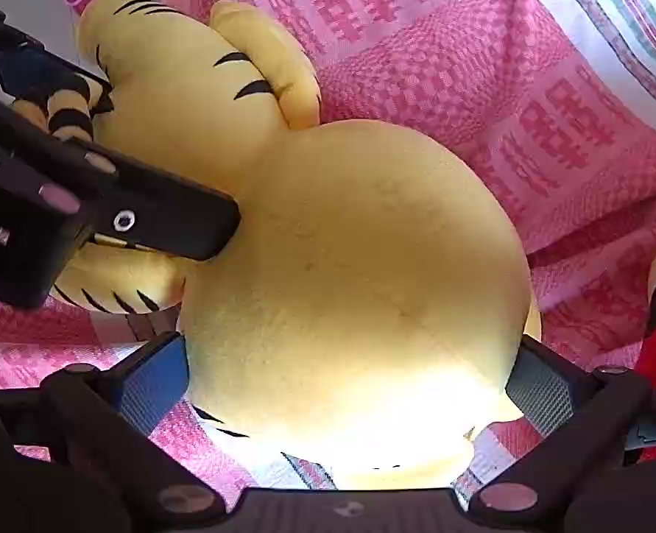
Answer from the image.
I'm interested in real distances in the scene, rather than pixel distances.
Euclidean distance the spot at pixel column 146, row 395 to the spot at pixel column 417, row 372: 55 millimeters.
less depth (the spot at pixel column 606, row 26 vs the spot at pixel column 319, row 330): The spot at pixel column 319, row 330.
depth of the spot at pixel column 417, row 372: 114 millimeters.
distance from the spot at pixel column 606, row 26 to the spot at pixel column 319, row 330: 197 millimeters.
